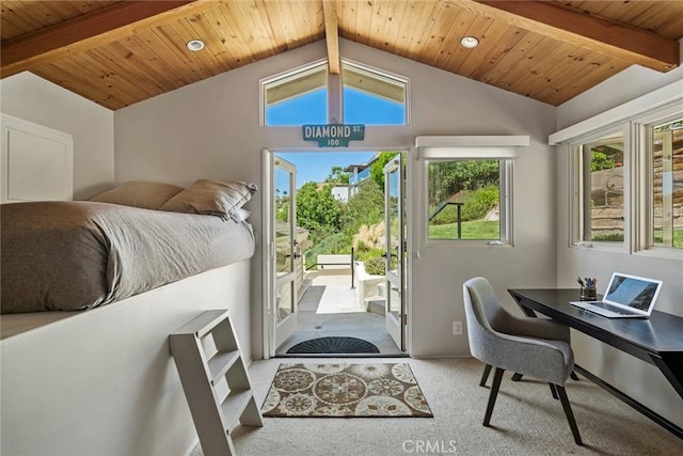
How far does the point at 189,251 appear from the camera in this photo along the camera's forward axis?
1927 millimetres

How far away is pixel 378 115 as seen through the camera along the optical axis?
132 inches

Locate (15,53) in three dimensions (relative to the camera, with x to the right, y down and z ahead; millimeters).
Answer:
(-1966, -1049, 2115)

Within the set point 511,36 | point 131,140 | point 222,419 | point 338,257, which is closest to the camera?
point 222,419

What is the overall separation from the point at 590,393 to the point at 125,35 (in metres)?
4.02

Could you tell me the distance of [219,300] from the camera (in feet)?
8.14

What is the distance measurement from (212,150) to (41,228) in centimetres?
232

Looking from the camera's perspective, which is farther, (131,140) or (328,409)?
(131,140)

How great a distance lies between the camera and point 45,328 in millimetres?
1006

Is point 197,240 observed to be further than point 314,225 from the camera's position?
No

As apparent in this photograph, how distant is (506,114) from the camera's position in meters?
3.30

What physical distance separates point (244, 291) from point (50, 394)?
2.16 metres

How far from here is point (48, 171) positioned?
253cm

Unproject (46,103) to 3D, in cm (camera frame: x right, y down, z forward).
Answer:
(-214, -91, 255)

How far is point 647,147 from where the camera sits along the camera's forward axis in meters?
2.41

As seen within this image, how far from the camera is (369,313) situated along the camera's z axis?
16.4 ft

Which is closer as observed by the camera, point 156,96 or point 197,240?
point 197,240

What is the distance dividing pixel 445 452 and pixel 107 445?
65.0 inches

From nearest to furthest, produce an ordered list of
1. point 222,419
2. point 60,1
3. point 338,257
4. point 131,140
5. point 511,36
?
point 222,419 → point 60,1 → point 511,36 → point 131,140 → point 338,257

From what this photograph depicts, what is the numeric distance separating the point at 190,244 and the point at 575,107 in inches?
129

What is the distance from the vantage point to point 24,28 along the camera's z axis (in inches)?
81.6

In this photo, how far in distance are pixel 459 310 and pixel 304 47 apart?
9.53ft

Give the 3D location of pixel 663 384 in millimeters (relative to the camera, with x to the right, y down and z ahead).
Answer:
(2018, 984, 2199)
